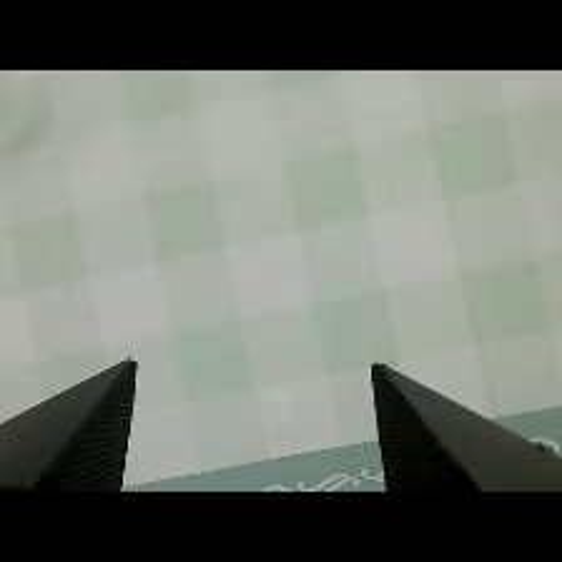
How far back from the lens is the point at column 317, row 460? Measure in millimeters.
Roughly 328 millimeters.
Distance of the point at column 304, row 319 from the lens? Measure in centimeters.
It's roughly 32.8 centimeters from the lens.
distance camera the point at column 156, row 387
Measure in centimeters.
Close to 33.6 centimeters.
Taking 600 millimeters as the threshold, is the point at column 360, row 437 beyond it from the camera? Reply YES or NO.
NO.
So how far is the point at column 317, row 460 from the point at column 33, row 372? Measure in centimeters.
Around 16.7 centimeters, point to point.
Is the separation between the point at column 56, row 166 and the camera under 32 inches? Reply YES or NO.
YES.
